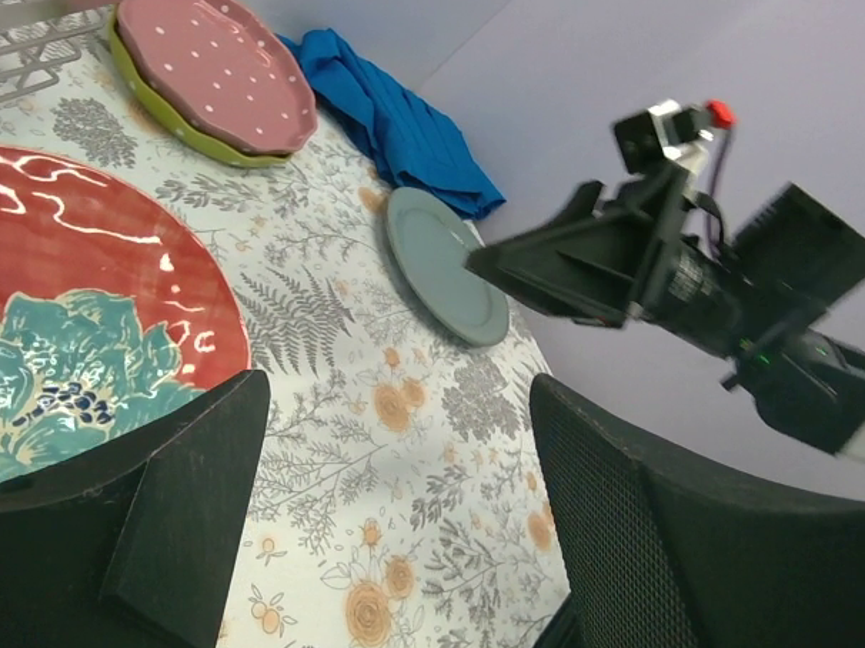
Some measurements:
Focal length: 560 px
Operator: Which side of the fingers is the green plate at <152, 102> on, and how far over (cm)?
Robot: left 19.6
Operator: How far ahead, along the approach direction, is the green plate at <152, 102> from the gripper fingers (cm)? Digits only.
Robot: 32.7
